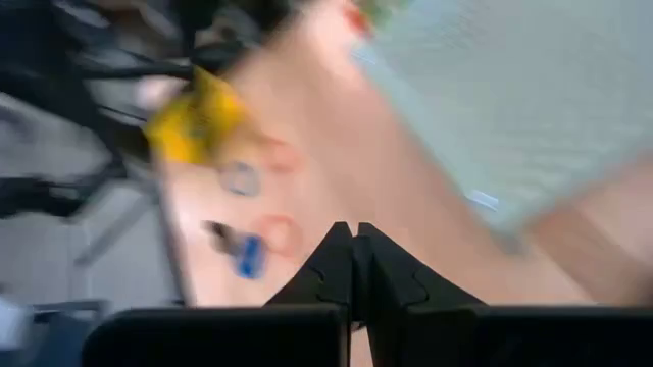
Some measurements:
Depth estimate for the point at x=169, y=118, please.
About 60.9 centimeters.
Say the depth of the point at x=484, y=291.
I'd say 31.9 centimeters.
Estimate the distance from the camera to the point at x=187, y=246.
It's 54.7 centimeters away.
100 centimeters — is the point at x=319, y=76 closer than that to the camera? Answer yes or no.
Yes
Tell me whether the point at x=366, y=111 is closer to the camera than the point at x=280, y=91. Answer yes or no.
Yes
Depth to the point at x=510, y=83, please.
About 23.5 centimeters.
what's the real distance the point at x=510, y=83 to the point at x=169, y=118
roughly 56.4 centimeters
